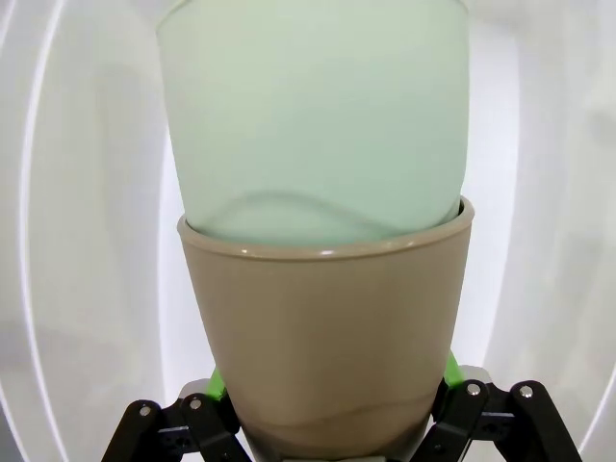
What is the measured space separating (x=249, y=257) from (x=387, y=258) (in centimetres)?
2.6

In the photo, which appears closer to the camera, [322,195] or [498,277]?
[322,195]

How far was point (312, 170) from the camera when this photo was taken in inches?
2.52

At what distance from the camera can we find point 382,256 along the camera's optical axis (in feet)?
0.215

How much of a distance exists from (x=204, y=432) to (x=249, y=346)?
33 mm

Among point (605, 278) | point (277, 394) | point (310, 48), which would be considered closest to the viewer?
point (310, 48)

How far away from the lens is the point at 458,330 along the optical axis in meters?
0.280

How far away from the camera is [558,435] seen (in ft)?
0.208

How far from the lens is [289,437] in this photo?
0.087 meters

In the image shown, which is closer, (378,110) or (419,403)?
(378,110)

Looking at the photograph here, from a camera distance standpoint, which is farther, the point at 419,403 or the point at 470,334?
the point at 470,334

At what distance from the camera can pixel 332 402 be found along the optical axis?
79 millimetres

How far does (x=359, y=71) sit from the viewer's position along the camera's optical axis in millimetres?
57

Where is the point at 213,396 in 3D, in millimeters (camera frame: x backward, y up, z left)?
(-100, -50, 31)

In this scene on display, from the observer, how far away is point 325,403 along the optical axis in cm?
7.9

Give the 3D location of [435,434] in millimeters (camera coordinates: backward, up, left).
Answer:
(-78, -52, -33)

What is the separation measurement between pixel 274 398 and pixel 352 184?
56mm

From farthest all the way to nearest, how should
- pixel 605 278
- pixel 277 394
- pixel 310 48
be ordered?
pixel 605 278
pixel 277 394
pixel 310 48

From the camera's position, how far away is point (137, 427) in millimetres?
80

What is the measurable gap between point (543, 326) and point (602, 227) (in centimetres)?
11.3

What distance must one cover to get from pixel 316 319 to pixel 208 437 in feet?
0.161

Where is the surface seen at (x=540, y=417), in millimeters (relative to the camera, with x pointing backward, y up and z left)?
(-72, -49, -63)

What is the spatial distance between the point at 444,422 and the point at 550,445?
0.031 metres
